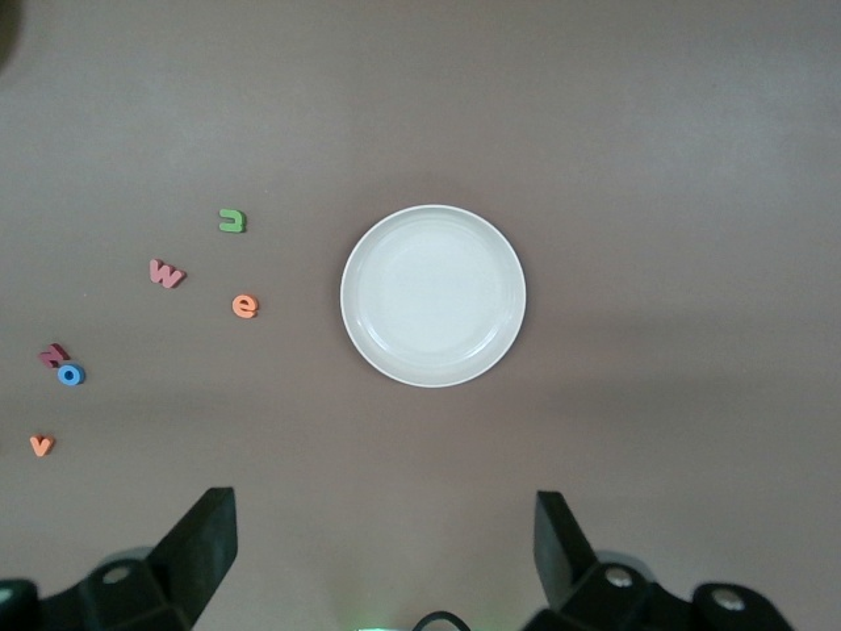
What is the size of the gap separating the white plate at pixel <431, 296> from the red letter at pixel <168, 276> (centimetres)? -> 17.5
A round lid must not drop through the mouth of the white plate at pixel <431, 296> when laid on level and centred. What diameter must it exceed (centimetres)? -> 18.7
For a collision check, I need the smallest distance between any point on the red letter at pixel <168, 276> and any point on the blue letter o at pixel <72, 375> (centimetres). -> 14.0
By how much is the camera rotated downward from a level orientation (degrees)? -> 78
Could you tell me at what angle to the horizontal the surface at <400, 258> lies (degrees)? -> 4
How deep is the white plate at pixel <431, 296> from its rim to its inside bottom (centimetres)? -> 1.9
